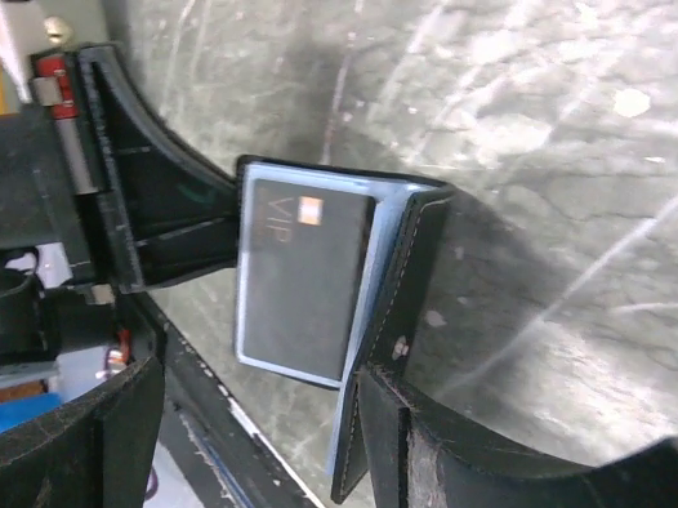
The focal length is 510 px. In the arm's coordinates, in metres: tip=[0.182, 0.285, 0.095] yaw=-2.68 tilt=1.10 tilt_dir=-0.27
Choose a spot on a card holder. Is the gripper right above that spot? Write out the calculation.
Card holder: at (395, 319)
Where the gripper would land: (451, 321)
Offset right in the picture: about -0.008 m
Offset up in the picture: about 0.003 m
Picture right, in the arm's axes = (cos(yaw), sin(yaw)) = (cos(-2.68), sin(-2.68)) = (-0.895, -0.445)
Picture up, in the arm's axes = (-sin(yaw), cos(yaw)) = (0.445, -0.895)
Move = offset right * picture right + offset up * picture up = -0.008 * (-0.895, -0.445) + 0.003 * (0.445, -0.895) = (0.008, 0.001) m
New position = tip + move = (0.182, 0.285) + (0.008, 0.001) = (0.190, 0.286) m
Length of the move = sqrt(0.008^2 + 0.001^2) = 0.008 m
Lined up (within 0.02 m)? 0.008 < 0.02, so yes
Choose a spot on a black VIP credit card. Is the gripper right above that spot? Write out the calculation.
Black VIP credit card: at (306, 244)
Where the gripper would land: (451, 321)
Offset right in the picture: about -0.052 m
Offset up in the picture: about 0.026 m
Picture right, in the arm's axes = (cos(yaw), sin(yaw)) = (cos(-2.68), sin(-2.68)) = (-0.895, -0.445)
Picture up, in the arm's axes = (-sin(yaw), cos(yaw)) = (0.445, -0.895)
Move = offset right * picture right + offset up * picture up = -0.052 * (-0.895, -0.445) + 0.026 * (0.445, -0.895) = (0.058, 0.000) m
New position = tip + move = (0.182, 0.285) + (0.058, 0.000) = (0.240, 0.285) m
Length of the move = sqrt(0.058^2 + 0.000^2) = 0.058 m
Lined up (within 0.02 m)? 0.058 >= 0.02, so no
